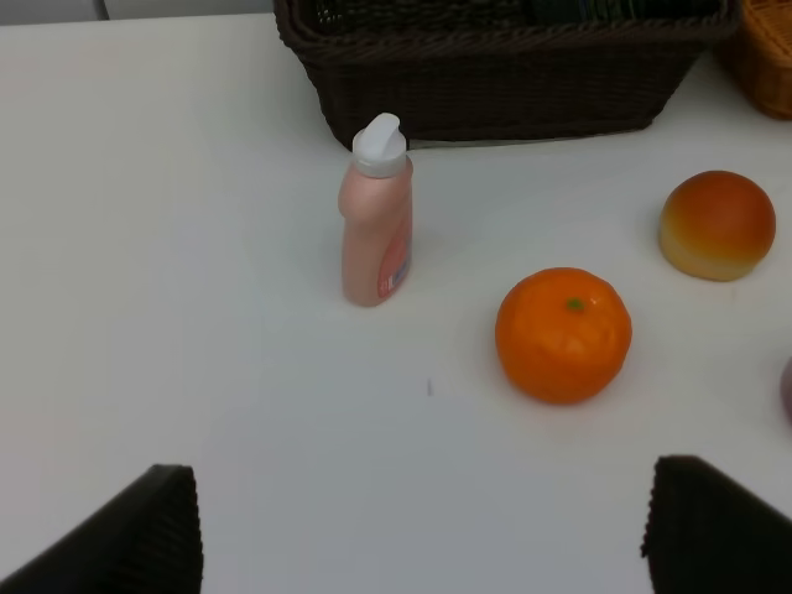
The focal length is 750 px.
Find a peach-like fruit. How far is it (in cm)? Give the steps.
Pixel: (718, 223)
Edge pixels: (717, 171), (717, 281)
Size in the image = 281 − 171 = 110 px
Actual size ≈ 6.7 cm
Depth = focal length × actual size / size in the image = 750 × 6.7 / 110 = 45.7 cm
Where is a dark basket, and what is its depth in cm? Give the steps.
Pixel: (495, 87)
Edge pixels: (307, 73), (686, 73)
Size in the image = 686 − 307 = 379 px
Actual size ≈ 24.8 cm
Depth = focal length × actual size / size in the image = 750 × 24.8 / 379 = 49.1 cm
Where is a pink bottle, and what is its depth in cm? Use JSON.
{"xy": [378, 217], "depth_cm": 39.7}
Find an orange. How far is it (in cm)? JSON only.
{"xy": [563, 335], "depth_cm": 38.3}
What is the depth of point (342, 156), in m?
0.527
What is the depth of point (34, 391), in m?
0.413
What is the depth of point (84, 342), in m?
0.433
